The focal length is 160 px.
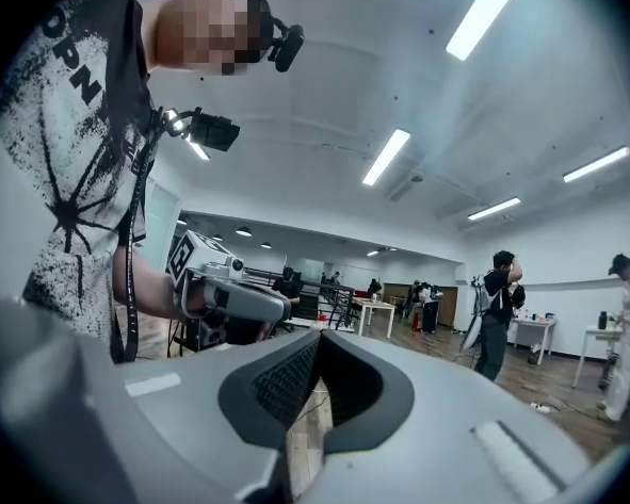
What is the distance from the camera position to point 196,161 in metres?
3.565

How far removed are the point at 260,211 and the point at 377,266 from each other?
164.39 inches

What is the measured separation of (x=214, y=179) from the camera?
12.720 ft

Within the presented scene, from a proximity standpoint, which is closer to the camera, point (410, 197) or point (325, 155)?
point (325, 155)

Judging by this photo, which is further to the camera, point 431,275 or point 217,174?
point 431,275

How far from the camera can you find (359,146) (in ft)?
9.051

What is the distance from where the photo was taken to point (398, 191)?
364.5cm

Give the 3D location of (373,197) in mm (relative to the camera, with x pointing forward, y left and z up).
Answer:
(4223, -1644, 1543)

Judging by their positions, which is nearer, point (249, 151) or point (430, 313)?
point (249, 151)

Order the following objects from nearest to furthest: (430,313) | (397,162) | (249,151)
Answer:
1. (397,162)
2. (249,151)
3. (430,313)

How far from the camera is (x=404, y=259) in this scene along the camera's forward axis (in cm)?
529.1

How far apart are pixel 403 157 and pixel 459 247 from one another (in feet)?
13.357

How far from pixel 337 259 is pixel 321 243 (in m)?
0.762

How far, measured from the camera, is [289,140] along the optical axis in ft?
9.783

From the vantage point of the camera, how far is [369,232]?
424.1cm

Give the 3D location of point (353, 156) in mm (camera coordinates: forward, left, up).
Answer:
(3027, -791, 2028)

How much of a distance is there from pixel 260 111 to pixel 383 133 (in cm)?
231.2

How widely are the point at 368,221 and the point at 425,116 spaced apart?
284.5 cm

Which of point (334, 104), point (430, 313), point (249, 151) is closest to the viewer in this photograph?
point (334, 104)

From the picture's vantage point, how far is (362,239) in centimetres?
420.3

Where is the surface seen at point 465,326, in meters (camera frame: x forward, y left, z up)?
(3.686, -4.834, -2.439)

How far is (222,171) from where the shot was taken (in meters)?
3.904

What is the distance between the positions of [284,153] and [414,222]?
13.348ft
